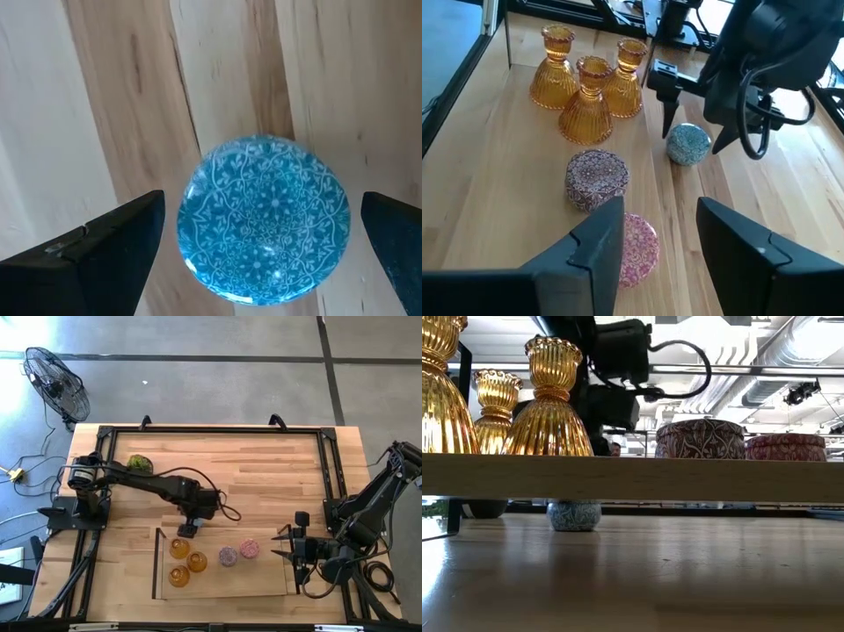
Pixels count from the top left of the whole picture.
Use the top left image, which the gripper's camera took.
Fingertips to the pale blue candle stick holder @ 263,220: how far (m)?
Around 0.013 m, I'd say.

